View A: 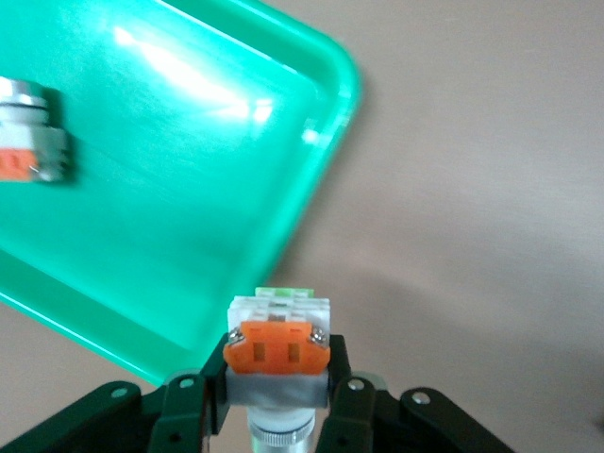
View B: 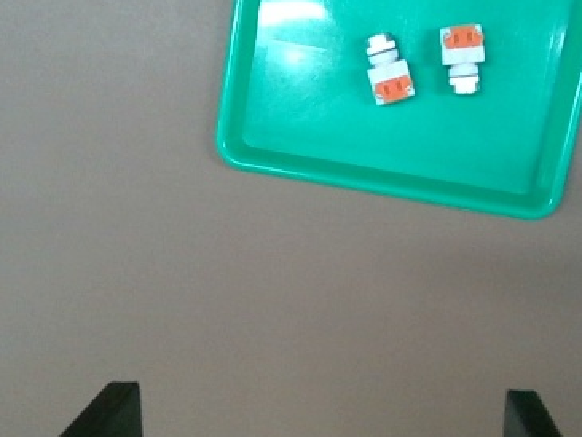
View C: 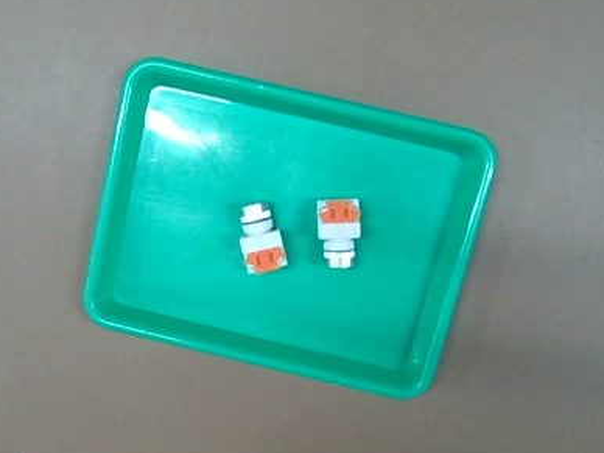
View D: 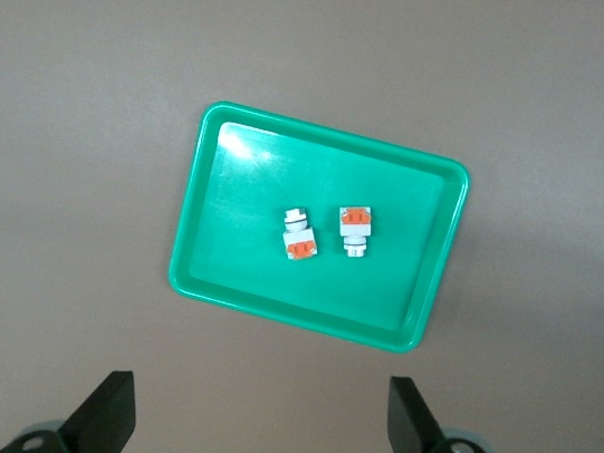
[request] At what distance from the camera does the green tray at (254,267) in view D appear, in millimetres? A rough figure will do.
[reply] 577 mm
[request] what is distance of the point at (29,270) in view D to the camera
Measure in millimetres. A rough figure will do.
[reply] 585 mm
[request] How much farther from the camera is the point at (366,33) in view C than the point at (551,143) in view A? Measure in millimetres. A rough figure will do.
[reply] 345 mm
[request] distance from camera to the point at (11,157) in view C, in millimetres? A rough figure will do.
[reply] 559 mm
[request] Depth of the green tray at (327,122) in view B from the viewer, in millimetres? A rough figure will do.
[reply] 609 mm
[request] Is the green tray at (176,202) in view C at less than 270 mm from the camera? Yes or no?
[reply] No
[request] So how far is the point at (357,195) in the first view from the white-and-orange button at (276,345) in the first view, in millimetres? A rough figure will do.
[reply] 134 mm
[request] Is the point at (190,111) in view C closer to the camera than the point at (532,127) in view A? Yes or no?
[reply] No
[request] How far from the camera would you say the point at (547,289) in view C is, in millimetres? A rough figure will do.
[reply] 591 mm
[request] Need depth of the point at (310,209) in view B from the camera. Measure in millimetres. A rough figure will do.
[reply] 630 mm
